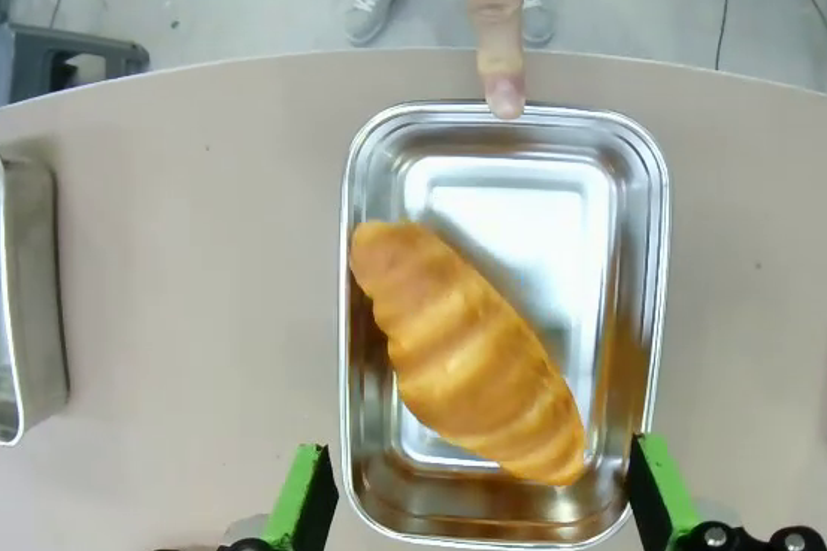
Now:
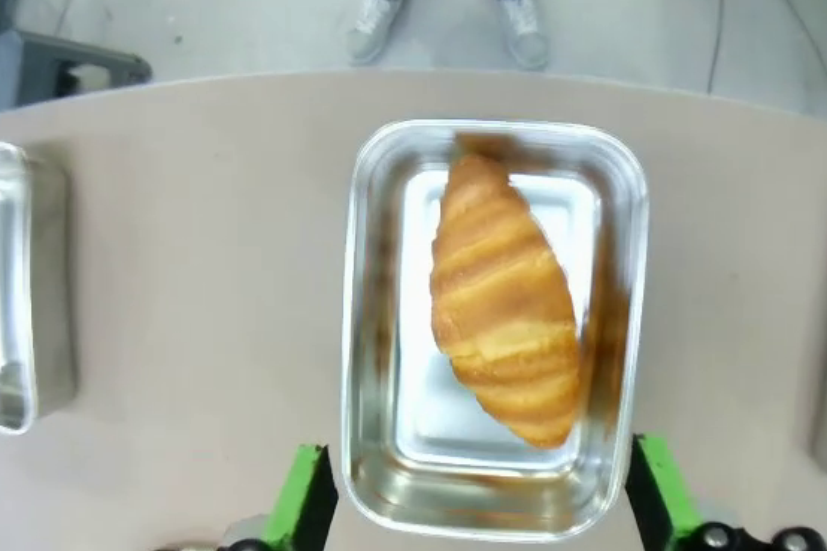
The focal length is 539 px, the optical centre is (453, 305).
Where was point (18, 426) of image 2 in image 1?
[12, 436]
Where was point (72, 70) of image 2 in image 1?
[67, 61]
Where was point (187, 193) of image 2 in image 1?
[174, 186]
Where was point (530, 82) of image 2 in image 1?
[537, 58]
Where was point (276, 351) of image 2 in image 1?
[273, 351]
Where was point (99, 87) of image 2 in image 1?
[91, 77]
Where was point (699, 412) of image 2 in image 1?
[720, 409]
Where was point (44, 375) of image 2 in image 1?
[34, 382]
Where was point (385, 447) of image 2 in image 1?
[390, 448]
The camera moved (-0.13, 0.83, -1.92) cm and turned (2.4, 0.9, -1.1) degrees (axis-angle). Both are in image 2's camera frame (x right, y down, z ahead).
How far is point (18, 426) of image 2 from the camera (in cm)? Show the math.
In image 1: (12, 436)
Lens distortion: too large to triangulate
Depth ≈ 25.8 cm
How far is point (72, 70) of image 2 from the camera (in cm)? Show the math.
In image 1: (67, 61)
Lens distortion: too large to triangulate
Depth ≈ 118.7 cm
